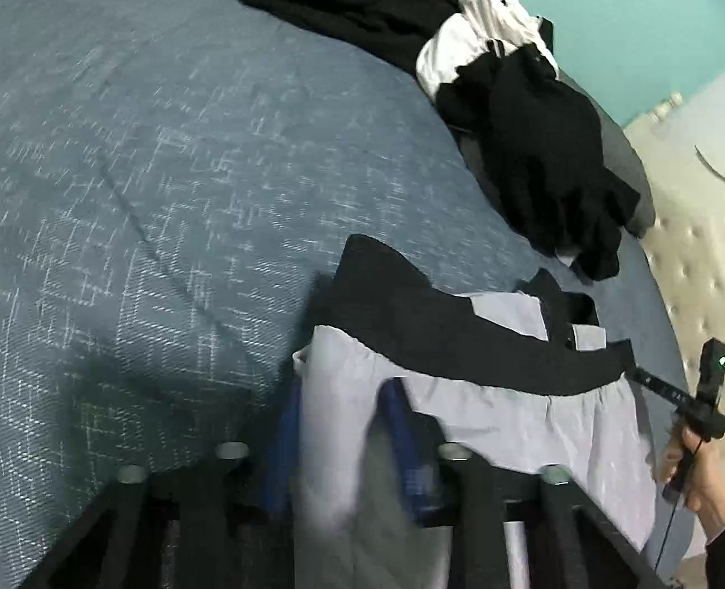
[INFO] the point at <230, 377> z-depth (cm): 11.8
[INFO] the point at <383, 128> camera depth (cm): 26.2
[INFO] less depth (the point at <96, 463> vs the point at <269, 192>): point at <96, 463>
[INFO] the point at <509, 255> distance to camera (cm): 29.0
[INFO] the point at <572, 130> or the point at <369, 191> in front: point at <369, 191>
